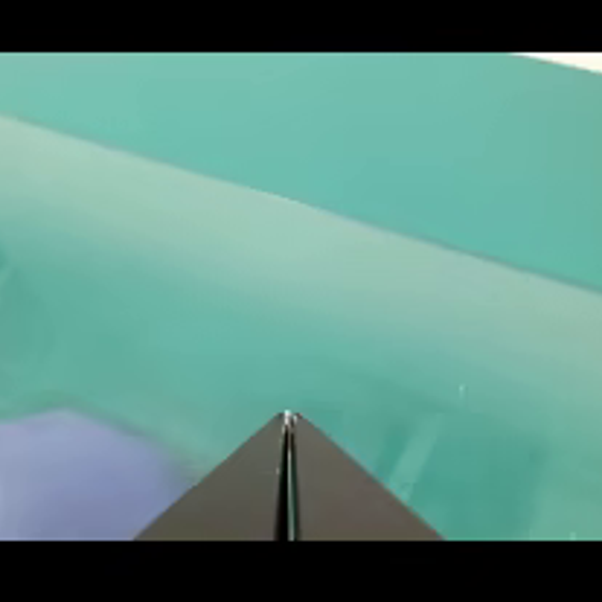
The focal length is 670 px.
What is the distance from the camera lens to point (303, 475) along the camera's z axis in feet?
0.42

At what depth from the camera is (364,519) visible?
0.11m

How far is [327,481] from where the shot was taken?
0.12 metres

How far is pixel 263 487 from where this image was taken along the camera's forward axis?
0.12 m

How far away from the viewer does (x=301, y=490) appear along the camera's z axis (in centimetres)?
12.0

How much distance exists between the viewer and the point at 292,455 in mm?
140
